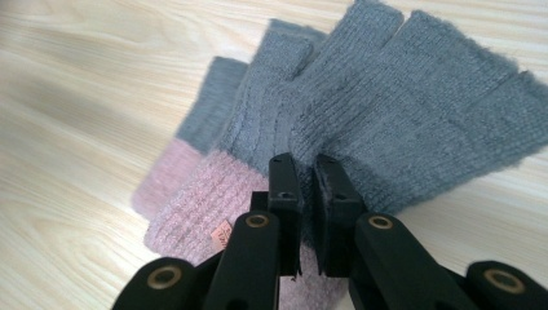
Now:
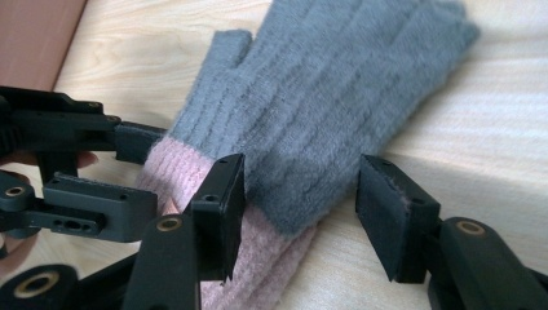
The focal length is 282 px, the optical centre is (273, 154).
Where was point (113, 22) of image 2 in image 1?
out of view
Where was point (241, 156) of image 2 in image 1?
moved
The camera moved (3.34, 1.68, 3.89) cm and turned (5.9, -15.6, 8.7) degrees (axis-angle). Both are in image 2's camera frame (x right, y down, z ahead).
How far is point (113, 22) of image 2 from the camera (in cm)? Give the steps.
Same point in image 1: out of view, so can't triangulate
Depth ≈ 28.9 cm
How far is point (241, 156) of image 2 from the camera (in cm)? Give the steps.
Same point in image 1: it moved, so can't triangulate
Depth ≈ 9.4 cm
